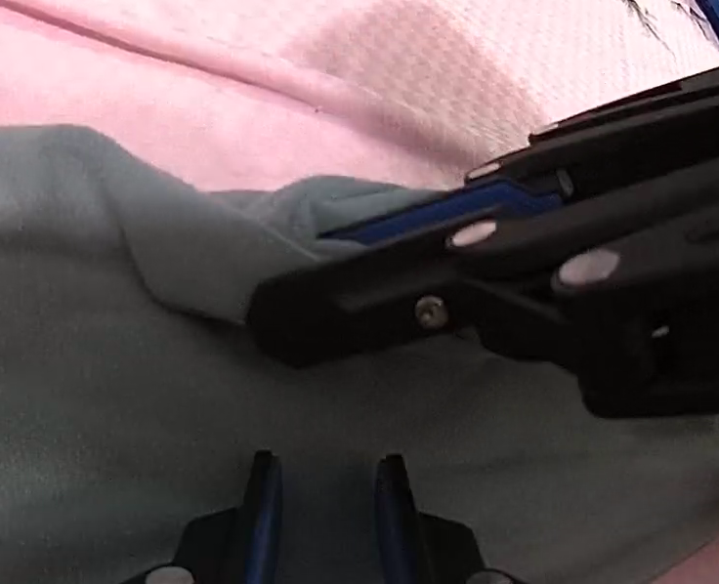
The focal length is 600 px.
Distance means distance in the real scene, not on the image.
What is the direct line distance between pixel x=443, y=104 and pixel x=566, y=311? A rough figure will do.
0.16 m
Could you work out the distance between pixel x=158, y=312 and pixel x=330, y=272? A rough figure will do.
0.04 m
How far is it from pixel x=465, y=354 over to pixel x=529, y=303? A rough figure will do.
0.06 m
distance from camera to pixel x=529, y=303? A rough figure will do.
0.08 m
